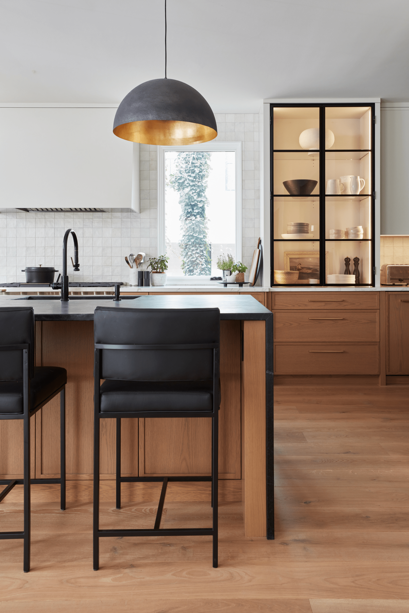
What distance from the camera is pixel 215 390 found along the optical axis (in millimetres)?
1331

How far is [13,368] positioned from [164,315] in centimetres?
54

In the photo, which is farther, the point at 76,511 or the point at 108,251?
the point at 108,251

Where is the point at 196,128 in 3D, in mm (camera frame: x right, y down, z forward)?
(-40, -919, 2104)

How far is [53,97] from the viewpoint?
3.79 meters

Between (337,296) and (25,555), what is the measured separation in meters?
3.10

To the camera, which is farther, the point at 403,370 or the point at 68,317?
the point at 403,370

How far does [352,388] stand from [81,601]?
9.67 feet

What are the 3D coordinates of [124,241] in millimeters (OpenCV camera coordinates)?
(-841, -682, 4305)

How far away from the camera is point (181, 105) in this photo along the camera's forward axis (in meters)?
1.68

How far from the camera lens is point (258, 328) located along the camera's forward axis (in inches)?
60.2

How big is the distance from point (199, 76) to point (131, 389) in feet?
9.83

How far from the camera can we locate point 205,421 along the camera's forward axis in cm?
186

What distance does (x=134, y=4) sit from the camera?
2484 millimetres

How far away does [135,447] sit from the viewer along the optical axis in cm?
189

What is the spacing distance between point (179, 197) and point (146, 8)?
1.92m

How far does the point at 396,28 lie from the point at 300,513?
3.09m

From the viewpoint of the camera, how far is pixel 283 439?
2.46 metres

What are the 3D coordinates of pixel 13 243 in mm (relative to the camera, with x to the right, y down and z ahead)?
(-1989, -662, 4258)

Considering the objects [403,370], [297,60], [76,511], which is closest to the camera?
[76,511]

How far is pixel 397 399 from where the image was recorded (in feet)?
10.8

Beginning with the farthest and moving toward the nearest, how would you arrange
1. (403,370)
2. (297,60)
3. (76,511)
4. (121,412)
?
(403,370) > (297,60) > (76,511) > (121,412)
